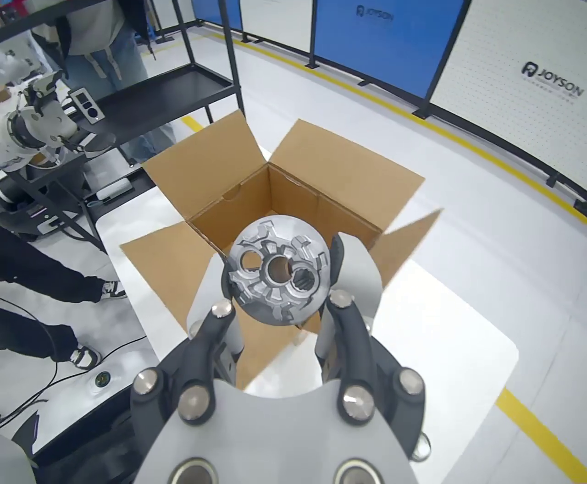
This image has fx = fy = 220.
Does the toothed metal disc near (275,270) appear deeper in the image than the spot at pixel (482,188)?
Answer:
No.
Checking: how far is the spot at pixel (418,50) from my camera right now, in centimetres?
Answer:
Maybe 171.1 cm.
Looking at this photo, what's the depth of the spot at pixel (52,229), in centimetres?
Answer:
Roughly 133.3 cm.
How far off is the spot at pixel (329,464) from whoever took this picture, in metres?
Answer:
The camera is 0.049 m from the spot at pixel (329,464).
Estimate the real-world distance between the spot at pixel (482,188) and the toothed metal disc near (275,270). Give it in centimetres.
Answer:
Roughly 206.5 cm in a straight line.
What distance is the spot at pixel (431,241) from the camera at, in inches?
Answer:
The depth is 51.4 in.
